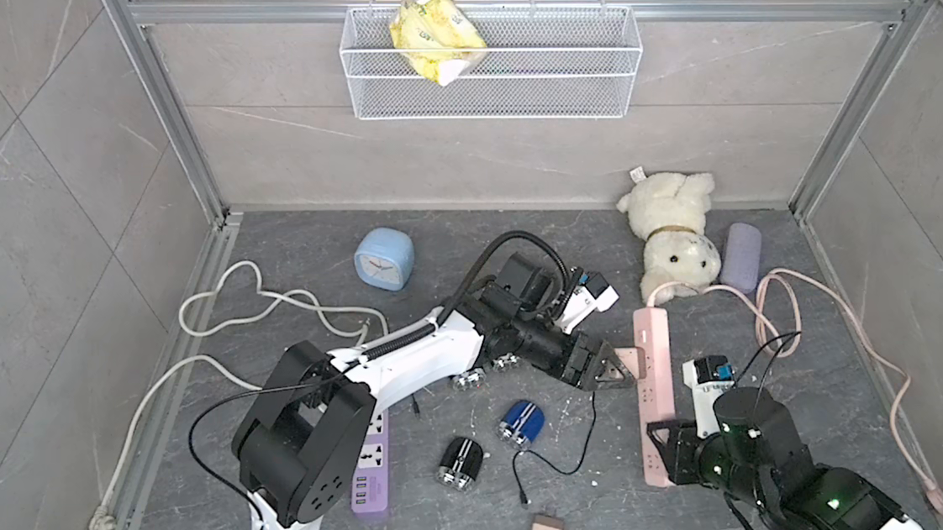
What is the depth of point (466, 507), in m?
0.862
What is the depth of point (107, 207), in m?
0.899
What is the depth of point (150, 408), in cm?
100.9
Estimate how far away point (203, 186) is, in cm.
121.0
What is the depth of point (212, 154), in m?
1.174
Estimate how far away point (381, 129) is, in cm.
112.4
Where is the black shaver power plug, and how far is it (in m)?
(460, 462), 0.873 m
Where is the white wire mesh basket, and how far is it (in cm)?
(534, 65), 90.8 cm
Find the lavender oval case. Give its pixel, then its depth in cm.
(741, 251), 112.5 cm
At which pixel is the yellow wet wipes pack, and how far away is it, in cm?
(429, 28), 87.9 cm
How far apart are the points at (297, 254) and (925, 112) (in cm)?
108.1
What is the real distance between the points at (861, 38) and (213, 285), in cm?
119.5
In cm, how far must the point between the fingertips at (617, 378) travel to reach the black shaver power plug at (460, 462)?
25.4
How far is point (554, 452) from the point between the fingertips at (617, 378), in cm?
17.3
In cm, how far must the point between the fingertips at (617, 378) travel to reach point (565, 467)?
17.7
